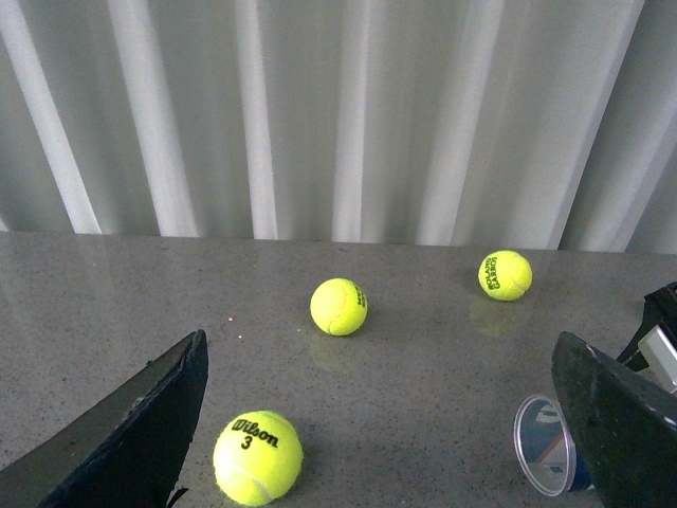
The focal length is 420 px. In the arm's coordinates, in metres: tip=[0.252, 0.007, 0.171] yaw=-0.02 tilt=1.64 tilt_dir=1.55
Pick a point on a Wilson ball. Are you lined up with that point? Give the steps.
Wilson ball: at (258, 457)
Where the gripper would land if it went straight down: below the picture
Offset right in the picture ~ -0.062 m
Offset up in the picture ~ 0.132 m
Picture right, in the arm's axes = (cos(yaw), sin(yaw)) = (cos(-0.02), sin(-0.02)) = (1.000, -0.020)
Picture up, in the arm's axes = (-sin(yaw), cos(yaw)) = (0.020, 1.000)
Move = offset right * picture right + offset up * picture up = -0.062 * (1.000, -0.020) + 0.132 * (0.020, 1.000) = (-0.059, 0.133) m
Goal = tip + move = (0.252, 0.007) + (-0.059, 0.133) = (0.193, 0.140) m
Distance to move = sqrt((-0.059)**2 + 0.133**2) = 0.145 m
Lined up (within 0.02 m)? 0.145 >= 0.02, so no
